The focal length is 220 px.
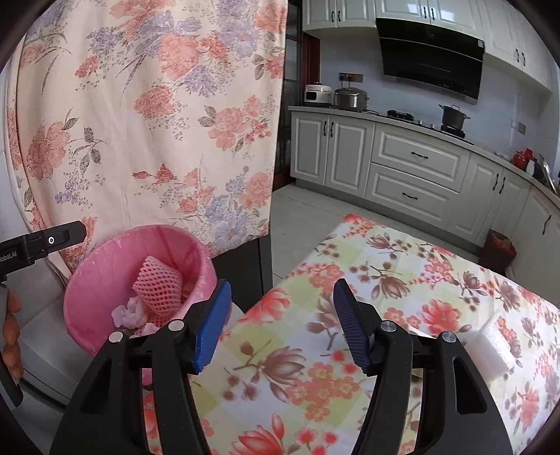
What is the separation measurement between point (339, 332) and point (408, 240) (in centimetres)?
26.8

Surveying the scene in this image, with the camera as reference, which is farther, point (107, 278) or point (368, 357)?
point (107, 278)

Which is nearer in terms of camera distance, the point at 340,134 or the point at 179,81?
the point at 179,81

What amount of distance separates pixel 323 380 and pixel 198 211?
1.461 ft

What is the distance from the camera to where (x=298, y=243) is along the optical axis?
4.593 feet

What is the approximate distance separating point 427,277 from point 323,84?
7.314 feet

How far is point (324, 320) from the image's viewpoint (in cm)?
26.8

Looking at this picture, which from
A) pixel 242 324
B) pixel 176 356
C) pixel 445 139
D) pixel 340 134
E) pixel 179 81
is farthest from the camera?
pixel 340 134

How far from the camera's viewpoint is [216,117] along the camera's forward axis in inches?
17.53

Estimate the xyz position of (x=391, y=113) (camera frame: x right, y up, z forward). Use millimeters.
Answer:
(881, 939, 1372)

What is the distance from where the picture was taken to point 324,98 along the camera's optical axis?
1683 mm

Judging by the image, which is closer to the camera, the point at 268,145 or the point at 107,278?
the point at 107,278

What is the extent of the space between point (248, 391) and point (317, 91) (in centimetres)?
210.2

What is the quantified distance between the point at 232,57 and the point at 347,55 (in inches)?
77.25

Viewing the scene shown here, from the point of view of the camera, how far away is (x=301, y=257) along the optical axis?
4.238 ft

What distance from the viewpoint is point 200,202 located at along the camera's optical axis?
492 mm

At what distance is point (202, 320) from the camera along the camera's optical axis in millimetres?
79

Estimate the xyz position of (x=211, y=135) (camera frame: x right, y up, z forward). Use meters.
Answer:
(-0.166, 0.226, 0.459)

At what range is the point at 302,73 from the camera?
1.82m

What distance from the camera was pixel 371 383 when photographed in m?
0.19

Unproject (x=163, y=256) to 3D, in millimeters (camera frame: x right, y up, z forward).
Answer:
(-213, -45, 349)

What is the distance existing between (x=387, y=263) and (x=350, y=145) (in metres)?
1.45

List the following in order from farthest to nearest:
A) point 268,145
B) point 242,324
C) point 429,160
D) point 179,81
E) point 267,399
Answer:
point 429,160, point 268,145, point 179,81, point 242,324, point 267,399
